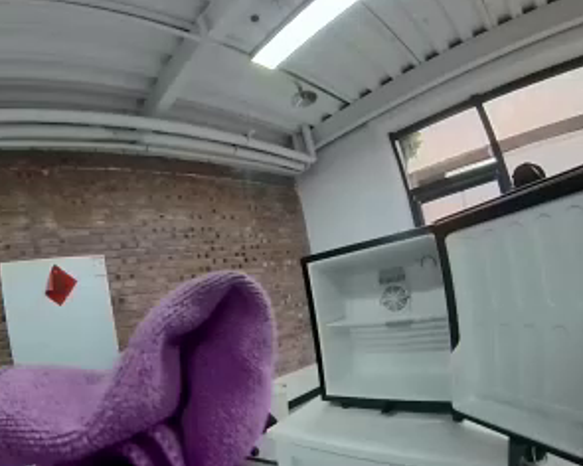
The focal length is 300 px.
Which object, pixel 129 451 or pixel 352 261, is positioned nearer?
pixel 129 451

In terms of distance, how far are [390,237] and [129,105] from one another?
213.6cm

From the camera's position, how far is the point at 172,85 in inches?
74.09

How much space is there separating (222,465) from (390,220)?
10.308 ft

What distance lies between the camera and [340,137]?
333.9 centimetres

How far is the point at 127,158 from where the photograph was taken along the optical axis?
2.12m

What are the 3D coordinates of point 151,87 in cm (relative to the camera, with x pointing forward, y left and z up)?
(203.5, 94.0, 112.5)

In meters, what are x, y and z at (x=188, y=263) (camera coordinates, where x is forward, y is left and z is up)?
(2.259, 0.793, -0.222)

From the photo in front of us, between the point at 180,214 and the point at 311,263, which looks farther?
the point at 180,214

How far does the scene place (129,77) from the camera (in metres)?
1.86

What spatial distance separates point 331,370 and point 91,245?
1.72 metres

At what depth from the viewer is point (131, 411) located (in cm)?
6.3

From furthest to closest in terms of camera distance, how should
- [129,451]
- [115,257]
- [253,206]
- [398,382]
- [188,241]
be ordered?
1. [253,206]
2. [188,241]
3. [115,257]
4. [398,382]
5. [129,451]

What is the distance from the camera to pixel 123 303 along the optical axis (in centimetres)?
175.7

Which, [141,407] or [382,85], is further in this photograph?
[382,85]

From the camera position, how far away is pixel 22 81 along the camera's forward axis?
139.2cm

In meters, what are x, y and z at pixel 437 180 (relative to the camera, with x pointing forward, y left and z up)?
(2.929, -1.361, 0.513)

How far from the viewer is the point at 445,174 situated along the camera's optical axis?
289.9 cm

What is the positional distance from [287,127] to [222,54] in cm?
125.0

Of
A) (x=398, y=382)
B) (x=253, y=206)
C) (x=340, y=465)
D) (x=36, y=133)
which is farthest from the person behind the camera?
(x=253, y=206)

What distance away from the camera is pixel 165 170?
7.709 ft

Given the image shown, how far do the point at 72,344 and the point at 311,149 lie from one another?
9.307ft

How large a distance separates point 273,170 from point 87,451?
3.27 m
